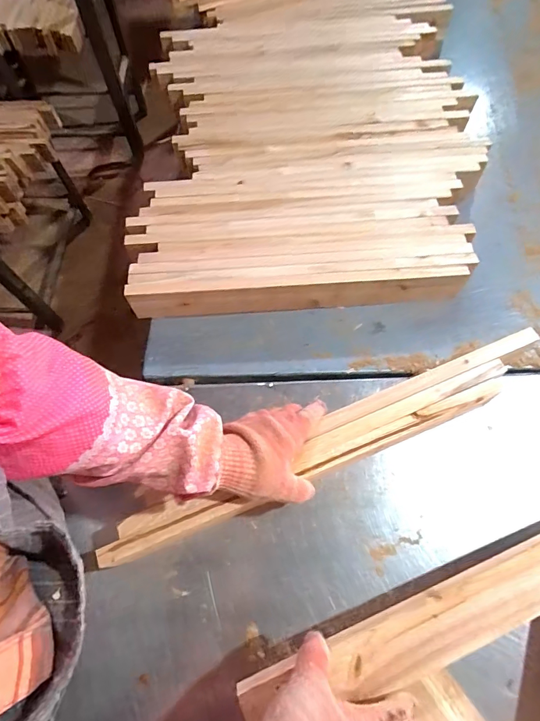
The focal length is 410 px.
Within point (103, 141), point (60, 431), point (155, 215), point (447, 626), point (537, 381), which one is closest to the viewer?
point (60, 431)

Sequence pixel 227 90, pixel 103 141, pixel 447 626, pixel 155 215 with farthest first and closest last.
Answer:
pixel 103 141, pixel 227 90, pixel 155 215, pixel 447 626

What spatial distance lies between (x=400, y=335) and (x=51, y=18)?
1671 millimetres

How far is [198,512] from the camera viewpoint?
448 mm

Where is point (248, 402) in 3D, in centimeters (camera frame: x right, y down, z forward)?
(-2.9, 5.6, 55.5)

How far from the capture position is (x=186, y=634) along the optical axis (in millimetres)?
454

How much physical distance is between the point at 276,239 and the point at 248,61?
1.564ft

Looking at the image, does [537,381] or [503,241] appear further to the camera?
[503,241]

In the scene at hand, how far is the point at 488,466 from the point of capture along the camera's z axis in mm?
520

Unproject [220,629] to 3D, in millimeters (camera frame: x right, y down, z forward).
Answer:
(-55, 297, 455)

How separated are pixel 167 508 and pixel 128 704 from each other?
199 mm

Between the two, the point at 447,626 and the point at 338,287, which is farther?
the point at 338,287

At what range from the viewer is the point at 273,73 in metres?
0.806

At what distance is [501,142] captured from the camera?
780 mm

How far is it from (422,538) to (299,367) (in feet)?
0.866

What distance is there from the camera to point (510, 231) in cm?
68.5

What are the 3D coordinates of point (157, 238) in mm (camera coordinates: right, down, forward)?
(-170, -185, 626)

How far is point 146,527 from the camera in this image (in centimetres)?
44.3

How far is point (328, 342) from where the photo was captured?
1.972 ft

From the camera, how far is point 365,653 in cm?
38.8

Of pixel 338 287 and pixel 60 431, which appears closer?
pixel 60 431

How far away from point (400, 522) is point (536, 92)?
911 millimetres

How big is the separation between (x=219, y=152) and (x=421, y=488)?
62.0 cm
